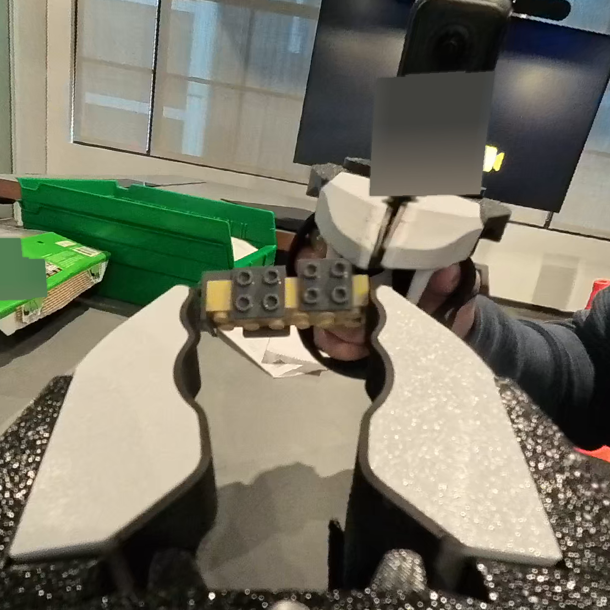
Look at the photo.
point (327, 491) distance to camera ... 0.293 metres
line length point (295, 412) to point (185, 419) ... 0.312 metres
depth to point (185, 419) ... 0.079 metres
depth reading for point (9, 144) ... 3.676 metres
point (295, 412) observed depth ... 0.382 metres
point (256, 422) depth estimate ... 0.355 metres
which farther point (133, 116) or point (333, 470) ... point (133, 116)
